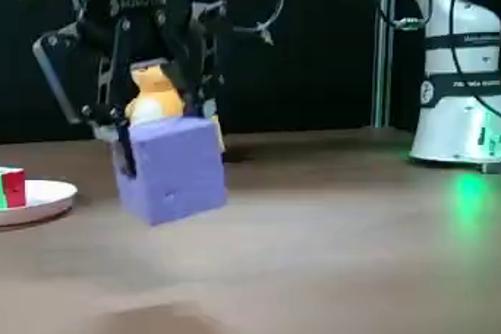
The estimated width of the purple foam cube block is 6.8 centimetres.
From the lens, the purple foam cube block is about 34.1 centimetres away.
